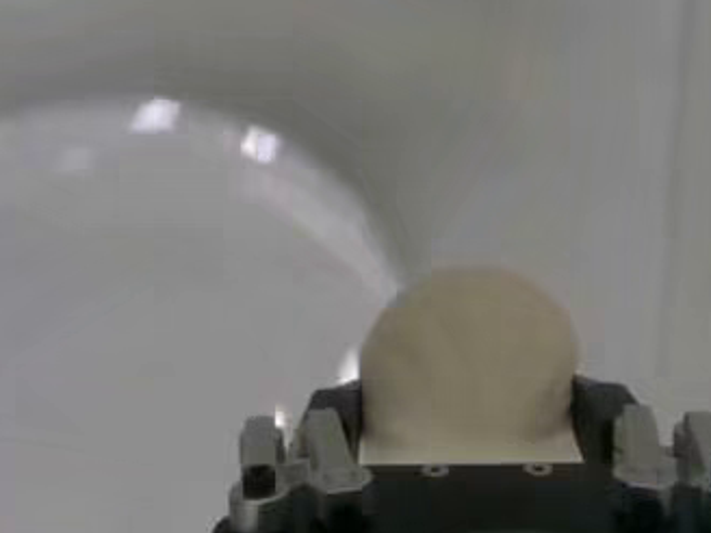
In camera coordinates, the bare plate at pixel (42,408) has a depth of 38.8 centimeters.
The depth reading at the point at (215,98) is 40.3 centimeters.
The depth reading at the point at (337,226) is 41.7 centimeters.
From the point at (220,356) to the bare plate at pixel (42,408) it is 9.1 centimeters.
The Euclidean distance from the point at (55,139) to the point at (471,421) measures 25.9 centimeters.
